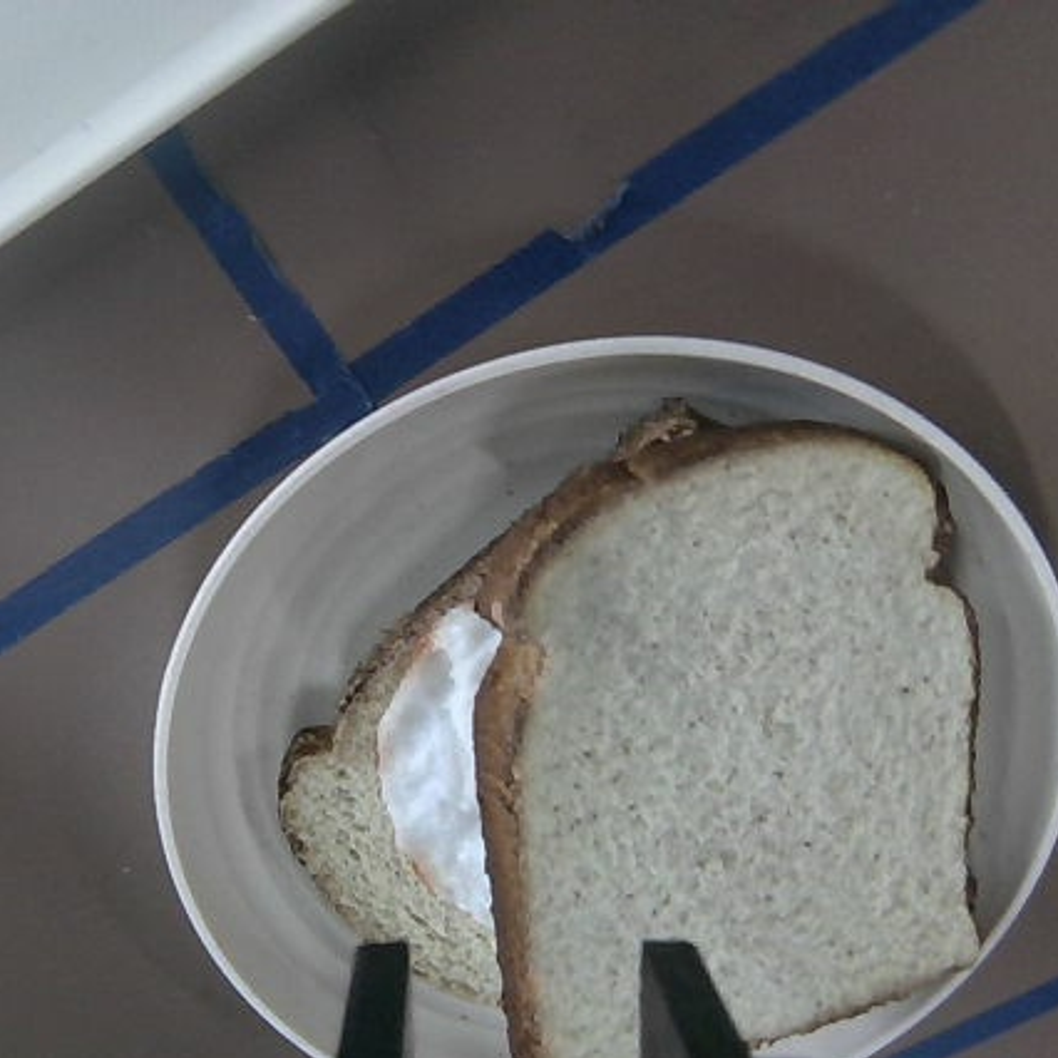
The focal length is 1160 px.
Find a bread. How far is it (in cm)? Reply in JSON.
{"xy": [723, 714], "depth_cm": 22.7}
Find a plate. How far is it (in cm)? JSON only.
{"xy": [388, 510], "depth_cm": 23.9}
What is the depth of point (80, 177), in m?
0.21
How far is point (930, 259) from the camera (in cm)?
23.0
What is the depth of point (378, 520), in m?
0.24
